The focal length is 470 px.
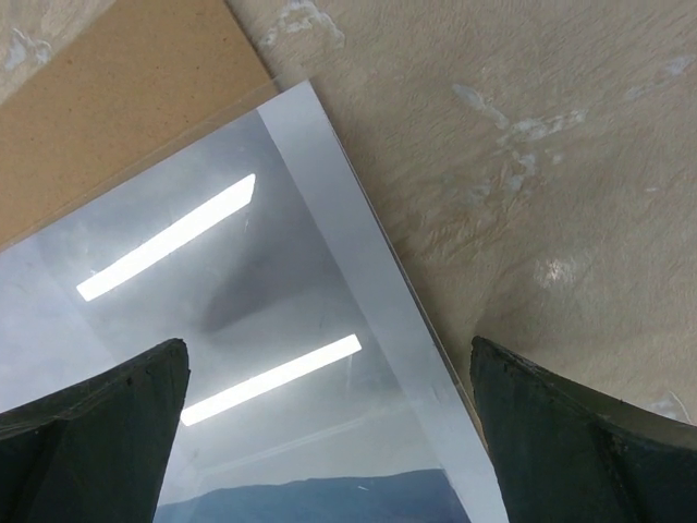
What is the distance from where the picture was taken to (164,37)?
131mm

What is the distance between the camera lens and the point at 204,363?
16.5 cm

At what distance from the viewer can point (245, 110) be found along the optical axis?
13.5cm

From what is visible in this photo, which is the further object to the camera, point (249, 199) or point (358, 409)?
point (358, 409)

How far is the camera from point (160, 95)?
13.6 cm

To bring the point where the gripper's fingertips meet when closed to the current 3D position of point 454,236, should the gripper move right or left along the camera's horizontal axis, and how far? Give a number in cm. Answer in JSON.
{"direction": "right", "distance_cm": 3.8}

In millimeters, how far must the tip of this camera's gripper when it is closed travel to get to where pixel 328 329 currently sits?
9

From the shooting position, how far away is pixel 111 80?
136 millimetres

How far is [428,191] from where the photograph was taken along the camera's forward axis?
0.449 ft

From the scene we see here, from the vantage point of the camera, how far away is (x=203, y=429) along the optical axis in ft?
0.576

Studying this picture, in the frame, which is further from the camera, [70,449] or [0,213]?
[0,213]

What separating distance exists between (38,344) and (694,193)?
0.219 metres

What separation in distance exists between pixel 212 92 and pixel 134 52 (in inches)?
0.98

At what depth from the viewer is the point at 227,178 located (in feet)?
0.464

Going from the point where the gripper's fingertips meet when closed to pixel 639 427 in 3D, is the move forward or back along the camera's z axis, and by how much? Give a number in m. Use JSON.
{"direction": "back", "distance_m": 0.069}

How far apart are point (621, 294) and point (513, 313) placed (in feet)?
0.101

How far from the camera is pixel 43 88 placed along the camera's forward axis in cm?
14.0

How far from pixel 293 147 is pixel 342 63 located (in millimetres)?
26

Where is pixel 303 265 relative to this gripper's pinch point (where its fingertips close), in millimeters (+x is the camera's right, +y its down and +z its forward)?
(-8, -27, 1)

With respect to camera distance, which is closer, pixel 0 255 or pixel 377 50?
pixel 377 50

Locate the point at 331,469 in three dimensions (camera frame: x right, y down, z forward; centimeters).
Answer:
(-0.6, 7.7, 17.4)

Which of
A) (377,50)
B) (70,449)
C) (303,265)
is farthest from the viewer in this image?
(303,265)

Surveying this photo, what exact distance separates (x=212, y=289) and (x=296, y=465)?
7.5 centimetres

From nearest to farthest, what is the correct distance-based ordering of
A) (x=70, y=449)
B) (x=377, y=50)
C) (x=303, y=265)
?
(x=70, y=449), (x=377, y=50), (x=303, y=265)

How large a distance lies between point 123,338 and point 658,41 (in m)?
0.183

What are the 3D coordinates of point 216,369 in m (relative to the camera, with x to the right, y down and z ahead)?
(-0.047, 0.038, 0.165)

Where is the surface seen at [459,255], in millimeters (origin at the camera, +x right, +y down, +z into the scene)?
(33, -2, 143)
